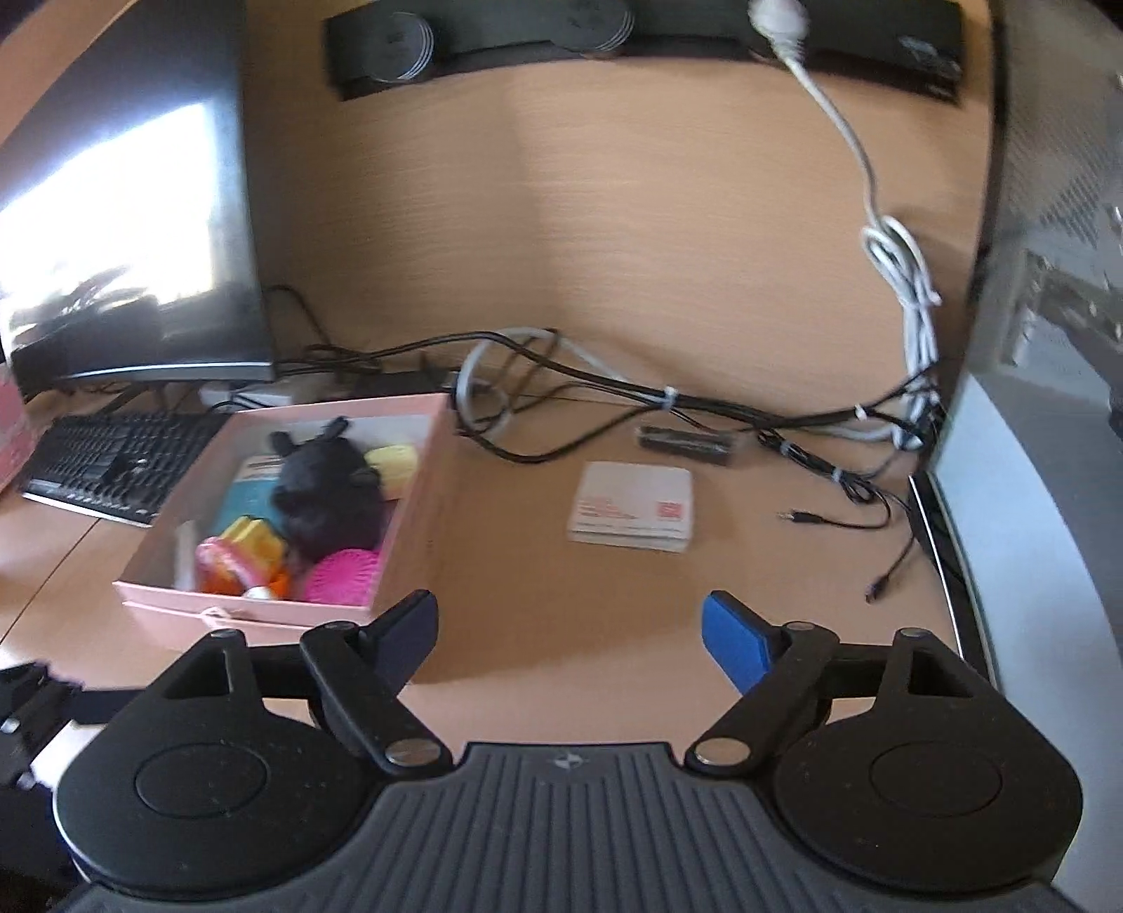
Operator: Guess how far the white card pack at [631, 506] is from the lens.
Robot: Approx. 35.0 cm
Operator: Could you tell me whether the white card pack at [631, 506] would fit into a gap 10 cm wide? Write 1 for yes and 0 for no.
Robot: 1
